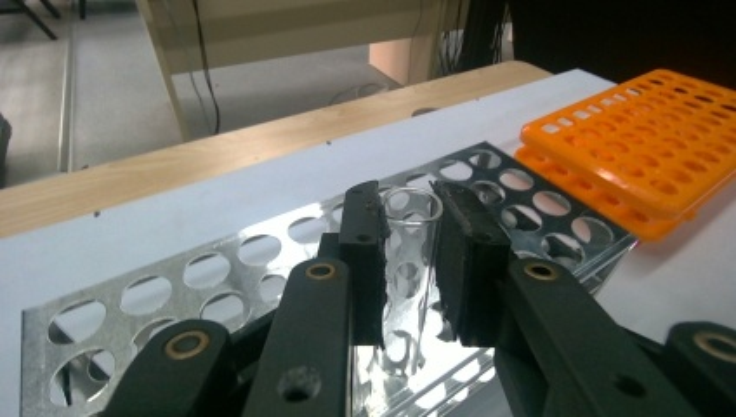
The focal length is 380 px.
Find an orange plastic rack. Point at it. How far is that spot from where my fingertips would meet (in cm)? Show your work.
Where the fingertips would meet: at (401, 215), depth ≈ 11.2 cm
Orange plastic rack: at (634, 148), depth ≈ 28.5 cm
Ahead = object depth - fingertip depth = 28.5 - 11.2 = 17.3 cm
Right of the fingertips ≈ 19.4 cm
Down from the fingertips ≈ -4.8 cm
Straight-line distance = sqrt(ahead^2 + right^2 + down^2) = sqrt(17.3^2 + 19.4^2 + (-4.8)^2) = 26.4 cm
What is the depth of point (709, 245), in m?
0.279
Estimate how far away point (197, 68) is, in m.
1.333
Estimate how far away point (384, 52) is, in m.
2.090
